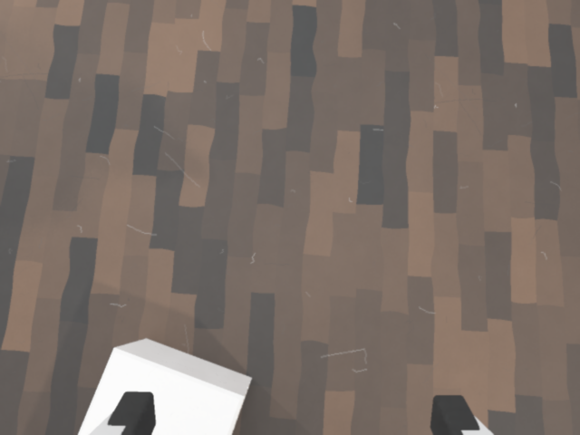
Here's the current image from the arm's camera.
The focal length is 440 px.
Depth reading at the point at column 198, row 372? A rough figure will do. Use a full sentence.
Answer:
From the lens, the point at column 198, row 372 is about 21 cm away.
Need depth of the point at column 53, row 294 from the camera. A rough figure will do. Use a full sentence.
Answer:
Looking through the camera, the point at column 53, row 294 is about 24 cm away.
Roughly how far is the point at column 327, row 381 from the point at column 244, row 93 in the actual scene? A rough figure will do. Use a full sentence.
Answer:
The point at column 244, row 93 lies at a distance from the point at column 327, row 381 of about 17 cm.
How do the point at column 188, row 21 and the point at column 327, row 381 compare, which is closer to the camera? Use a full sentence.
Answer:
Between the point at column 188, row 21 and the point at column 327, row 381, the one that comes first in depth is the point at column 327, row 381.
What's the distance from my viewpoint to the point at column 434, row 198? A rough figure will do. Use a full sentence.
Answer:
The range from the camera to the point at column 434, row 198 is 26 cm.
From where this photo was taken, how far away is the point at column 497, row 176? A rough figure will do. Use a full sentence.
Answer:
The range from the camera to the point at column 497, row 176 is 26 cm.
